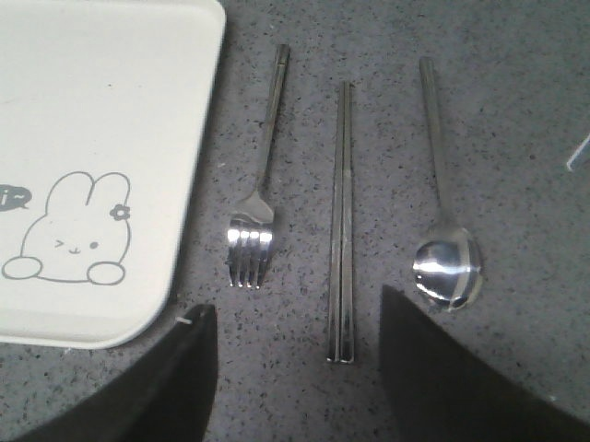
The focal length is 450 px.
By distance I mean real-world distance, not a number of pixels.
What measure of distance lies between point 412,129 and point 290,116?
0.080 m

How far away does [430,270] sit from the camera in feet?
0.812

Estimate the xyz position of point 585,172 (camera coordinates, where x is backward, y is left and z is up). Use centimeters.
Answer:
(-27.8, -17.8, 2.3)

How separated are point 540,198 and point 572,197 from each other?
0.019m

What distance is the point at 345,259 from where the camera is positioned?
0.826ft

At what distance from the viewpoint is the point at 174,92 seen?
1.016 feet

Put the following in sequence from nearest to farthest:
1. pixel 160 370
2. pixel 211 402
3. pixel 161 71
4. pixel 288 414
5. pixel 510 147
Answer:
pixel 160 370 → pixel 211 402 → pixel 288 414 → pixel 510 147 → pixel 161 71

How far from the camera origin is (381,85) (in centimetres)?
31.3

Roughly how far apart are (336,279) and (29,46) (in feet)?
0.915

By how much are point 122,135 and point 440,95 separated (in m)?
0.212

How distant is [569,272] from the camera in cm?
24.7

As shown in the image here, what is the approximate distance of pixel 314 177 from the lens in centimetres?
27.8

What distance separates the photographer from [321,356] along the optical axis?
228mm

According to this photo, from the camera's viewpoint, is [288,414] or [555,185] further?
[555,185]

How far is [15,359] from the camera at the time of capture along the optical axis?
23.0 centimetres

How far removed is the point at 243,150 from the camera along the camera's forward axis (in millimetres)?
288

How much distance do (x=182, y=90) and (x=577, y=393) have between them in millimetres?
286

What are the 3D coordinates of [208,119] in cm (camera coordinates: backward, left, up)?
(-30.1, 5.5, 6.0)

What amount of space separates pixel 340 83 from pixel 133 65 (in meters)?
0.146

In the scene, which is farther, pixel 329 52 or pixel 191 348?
pixel 329 52

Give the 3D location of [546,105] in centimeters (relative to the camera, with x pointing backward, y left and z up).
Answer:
(-30.3, -16.8, 6.9)

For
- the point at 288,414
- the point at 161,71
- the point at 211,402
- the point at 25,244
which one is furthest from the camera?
the point at 161,71

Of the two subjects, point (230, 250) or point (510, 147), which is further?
point (510, 147)
